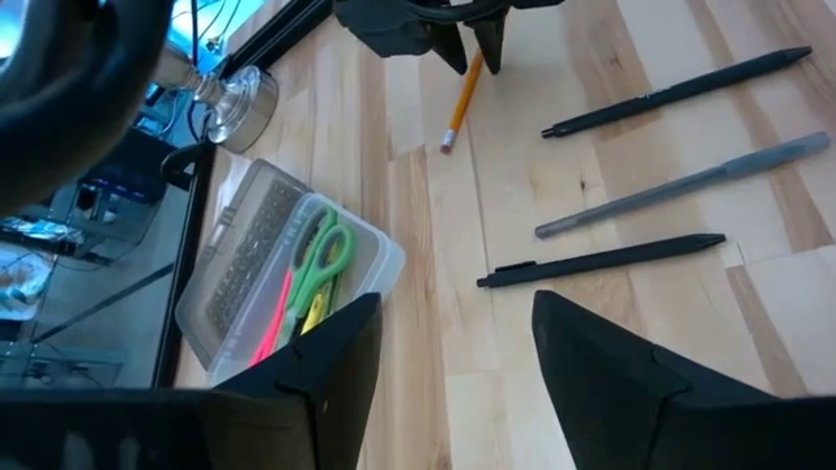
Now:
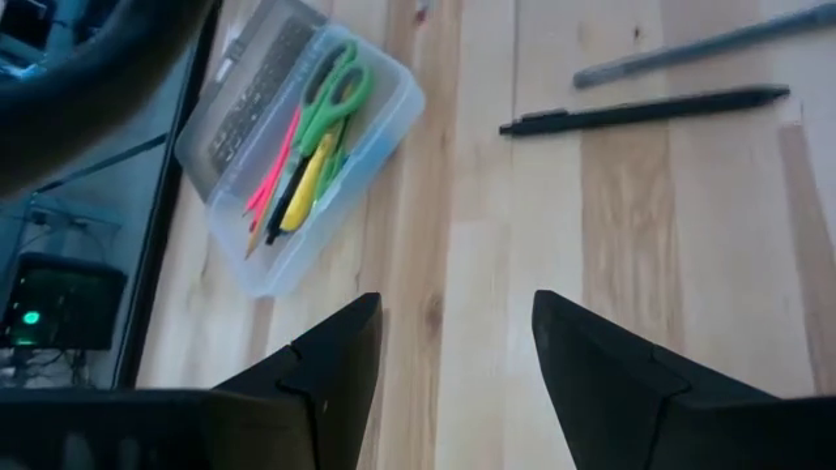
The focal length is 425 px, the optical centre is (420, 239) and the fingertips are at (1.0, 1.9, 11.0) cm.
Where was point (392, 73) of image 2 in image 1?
[372, 236]
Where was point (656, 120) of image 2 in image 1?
[616, 267]
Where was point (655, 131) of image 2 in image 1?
[617, 276]
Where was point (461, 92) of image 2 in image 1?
[437, 245]
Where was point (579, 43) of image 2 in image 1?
[535, 196]
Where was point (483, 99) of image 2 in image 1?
[458, 252]
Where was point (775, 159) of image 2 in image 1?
[729, 297]
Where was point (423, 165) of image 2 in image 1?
[411, 317]
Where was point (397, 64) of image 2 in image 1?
[375, 229]
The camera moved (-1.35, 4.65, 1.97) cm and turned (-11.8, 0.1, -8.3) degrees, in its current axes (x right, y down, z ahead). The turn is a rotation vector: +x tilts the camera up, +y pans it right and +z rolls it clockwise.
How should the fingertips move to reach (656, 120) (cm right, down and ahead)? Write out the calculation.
Same point in image 1: (616, 267)
Lens distortion: small
Without the rotation = (616, 267) rotated by (11.8, -0.1, 8.3) degrees = (616, 208)
Disparity in y = 208 − 120 = 88 px
Pixels from centre = 208 − 239 = -31 px
Depth = (focal length × move down − pixels from centre × move ahead) / disparity = (425 × 4.65 − (-31) × 1.97) / 88 = (1976.25 − (-61.07)) / 88 = 2037.32 / 88 = 23.2 cm
Right of the camera ≈ 13.0 cm
Down from the camera ≈ -6.6 cm
From the fingertips = (right, down, depth) − fingertips = (13.0, -6.6, 23.2) − (1.0, 1.9, 11.0) = (12.0, -8.5, 12.2) cm
Between the fingers? no
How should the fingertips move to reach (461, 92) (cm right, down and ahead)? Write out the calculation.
Same point in image 1: (437, 245)
Lens distortion: small
Without the rotation = (437, 245) rotated by (11.8, -0.1, 8.3) degrees = (442, 159)
Disparity in y = 159 − 92 = 67 px
Pixels from centre = 159 − 239 = -80 px
Depth = (focal length × move down − pixels from centre × move ahead) / disparity = (425 × 4.65 − (-80) × 1.97) / 67 = (1976.25 − (-157.6)) / 67 = 2133.85 / 67 = 31.8 cm
Right of the camera = (x − centre x) × depth / focal length = (461 − 420) × 31.8 / 425 = 3.1 cm
Down from the camera = (y − centre y) × depth / focal length = (92 − 239) × 31.8 / 425 = -11.0 cm
From the fingertips = (right, down, depth) − fingertips = (3.1, -11.0, 31.8) − (1.0, 1.9, 11.0) = (2.1, -12.9, 20.8) cm
Between the fingers? no
